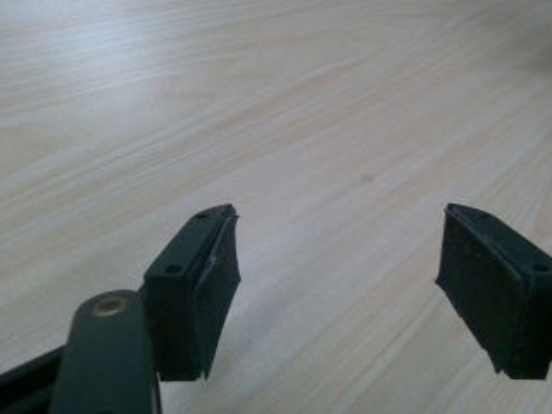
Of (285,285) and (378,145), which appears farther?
(378,145)

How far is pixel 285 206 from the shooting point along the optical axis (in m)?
0.178

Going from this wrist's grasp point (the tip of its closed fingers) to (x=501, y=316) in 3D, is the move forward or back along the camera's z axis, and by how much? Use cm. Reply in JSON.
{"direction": "back", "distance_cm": 4.0}

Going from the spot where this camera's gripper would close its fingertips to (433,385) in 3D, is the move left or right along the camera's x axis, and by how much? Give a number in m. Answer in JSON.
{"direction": "right", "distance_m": 0.045}

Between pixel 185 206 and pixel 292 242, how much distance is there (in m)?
0.050

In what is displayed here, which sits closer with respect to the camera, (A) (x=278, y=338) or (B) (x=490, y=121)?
(A) (x=278, y=338)

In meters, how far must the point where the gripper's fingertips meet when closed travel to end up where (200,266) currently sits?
0.048

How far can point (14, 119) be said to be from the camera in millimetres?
177

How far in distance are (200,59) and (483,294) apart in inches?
7.90

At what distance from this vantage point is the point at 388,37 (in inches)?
11.10

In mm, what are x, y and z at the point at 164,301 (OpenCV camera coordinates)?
(-21, 18, 72)

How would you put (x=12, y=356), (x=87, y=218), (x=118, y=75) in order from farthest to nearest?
1. (x=118, y=75)
2. (x=87, y=218)
3. (x=12, y=356)

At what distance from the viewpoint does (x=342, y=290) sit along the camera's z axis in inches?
6.30

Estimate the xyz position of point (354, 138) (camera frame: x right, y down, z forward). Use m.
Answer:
(0.045, -0.039, 0.213)

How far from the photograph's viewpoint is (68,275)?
0.144m

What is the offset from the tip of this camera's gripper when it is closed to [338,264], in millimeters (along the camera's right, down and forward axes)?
(10, 18, 54)

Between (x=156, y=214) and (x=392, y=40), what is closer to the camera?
(x=156, y=214)

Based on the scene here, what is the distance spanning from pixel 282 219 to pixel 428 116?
0.437 ft

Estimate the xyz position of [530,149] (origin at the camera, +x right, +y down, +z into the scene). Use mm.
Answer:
(173, -39, 241)

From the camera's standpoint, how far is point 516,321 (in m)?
0.068

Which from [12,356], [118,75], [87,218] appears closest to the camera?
[12,356]

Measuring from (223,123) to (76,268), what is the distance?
0.098 m

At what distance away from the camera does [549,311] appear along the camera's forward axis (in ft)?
0.214

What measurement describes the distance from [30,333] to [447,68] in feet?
0.973

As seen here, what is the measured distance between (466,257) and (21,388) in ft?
0.297

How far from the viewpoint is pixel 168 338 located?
2.89 inches

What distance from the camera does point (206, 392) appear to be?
131 mm
